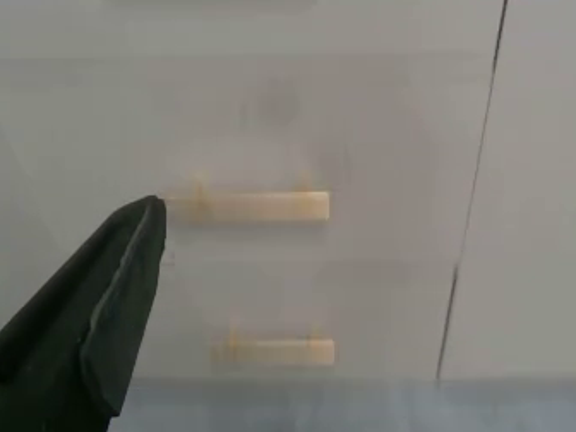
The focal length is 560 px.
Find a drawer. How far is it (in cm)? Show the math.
Position in the image: (352, 127)
Edge pixels: (18, 156), (475, 156)
Span in pixels = 475 - 18 = 457 px
Physical span: about 38.9 cm
Distance = focal length * physical span / span in pixels = 560 * 38.9 / 457 = 47.7 cm
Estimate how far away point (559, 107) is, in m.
0.453
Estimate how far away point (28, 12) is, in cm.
39.1
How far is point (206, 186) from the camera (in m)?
0.499
